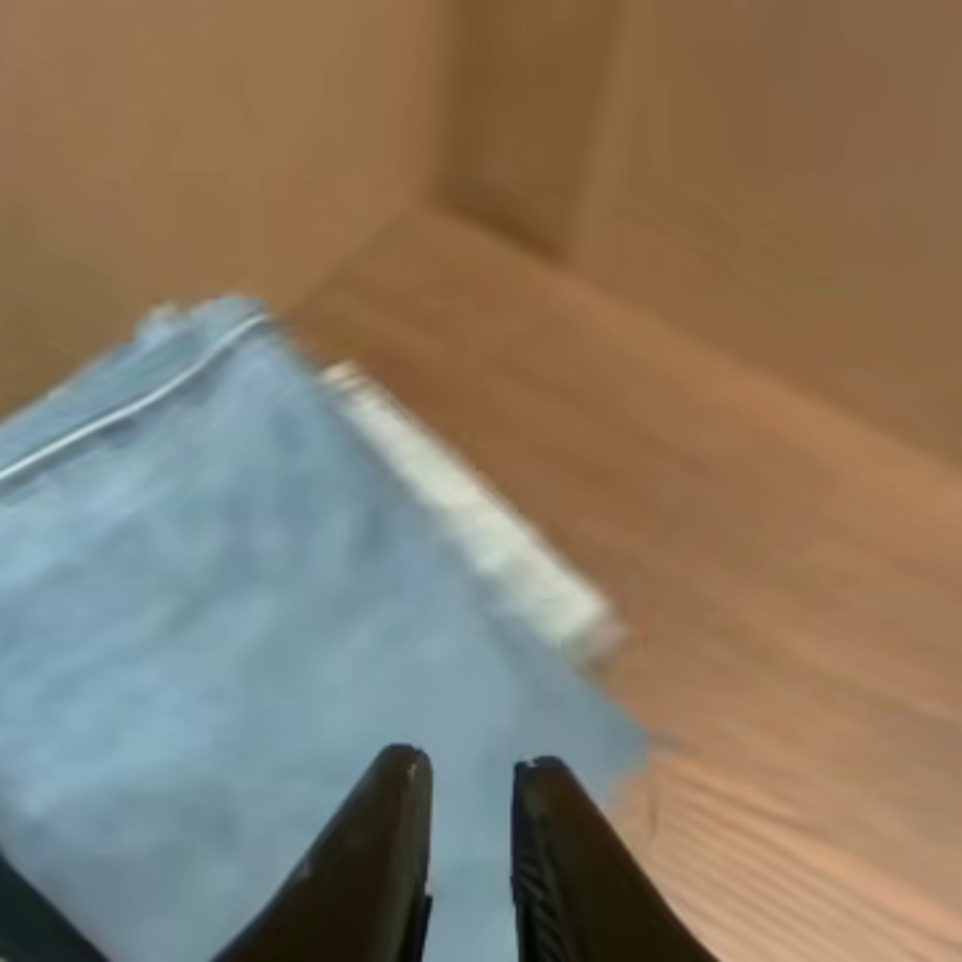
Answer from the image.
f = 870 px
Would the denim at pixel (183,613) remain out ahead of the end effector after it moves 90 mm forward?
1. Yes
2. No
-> 1
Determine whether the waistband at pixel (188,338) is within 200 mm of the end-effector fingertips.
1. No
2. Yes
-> 1
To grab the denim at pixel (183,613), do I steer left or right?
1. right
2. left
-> 2
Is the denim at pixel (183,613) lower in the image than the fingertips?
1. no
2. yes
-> 1
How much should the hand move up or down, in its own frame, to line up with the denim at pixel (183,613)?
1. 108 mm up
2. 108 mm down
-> 2
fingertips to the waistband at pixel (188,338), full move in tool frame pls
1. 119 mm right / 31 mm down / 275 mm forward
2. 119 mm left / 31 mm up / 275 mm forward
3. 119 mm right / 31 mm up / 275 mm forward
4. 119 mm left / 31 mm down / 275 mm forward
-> 4
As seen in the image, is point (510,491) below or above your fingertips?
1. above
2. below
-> 1
